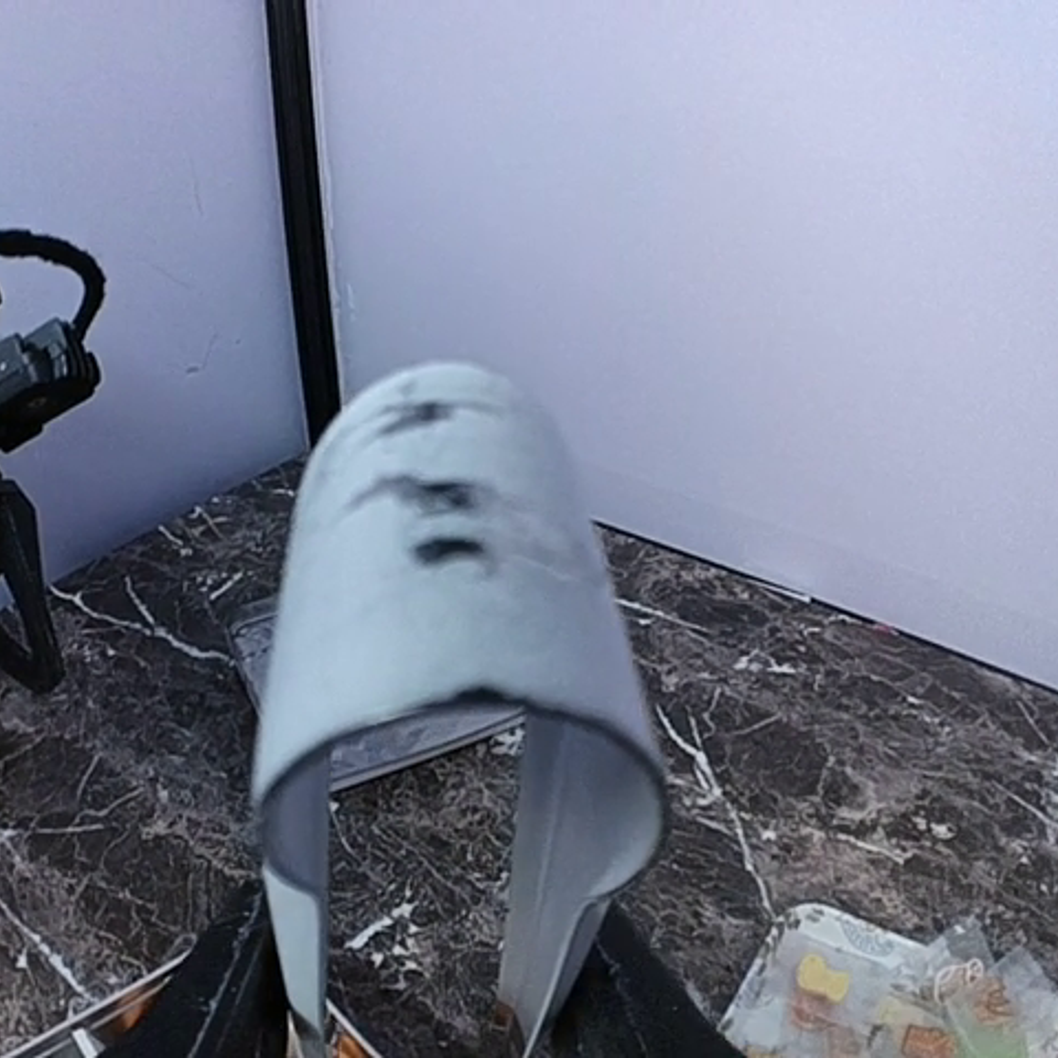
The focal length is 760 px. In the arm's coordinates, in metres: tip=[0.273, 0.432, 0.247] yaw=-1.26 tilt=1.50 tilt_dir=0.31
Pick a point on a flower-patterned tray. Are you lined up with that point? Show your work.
Flower-patterned tray: at (818, 942)
Going straight down, the gripper lands: below the picture
Error right in the picture ≈ 0.181 m
Error up in the picture ≈ 0.097 m
Picture right, in the arm's axes = (cos(yaw), sin(yaw)) = (cos(-1.26), sin(-1.26)) = (0.306, -0.952)
Picture up, in the arm's axes = (-sin(yaw), cos(yaw)) = (0.952, 0.306)
Move = error right · picture right + error up · picture up = 0.181 · (0.306, -0.952) + 0.097 · (0.952, 0.306) = (0.148, -0.143) m
Goal = tip + move = (0.273, 0.432) + (0.148, -0.143) = (0.421, 0.289) m
Length of the move = √(0.148² + (-0.143)²) = 0.206 m
Lined up (within 0.02 m)? 0.206 ≥ 0.02, so no
